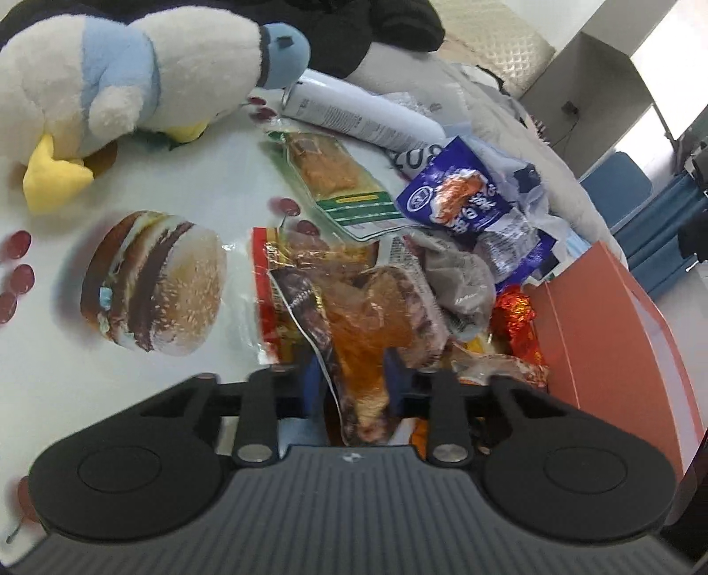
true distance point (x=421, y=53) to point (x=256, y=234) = 19in.
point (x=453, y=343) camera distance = 8in.
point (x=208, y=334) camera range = 6in.
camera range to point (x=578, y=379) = 10in.
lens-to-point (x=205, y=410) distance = 3in.
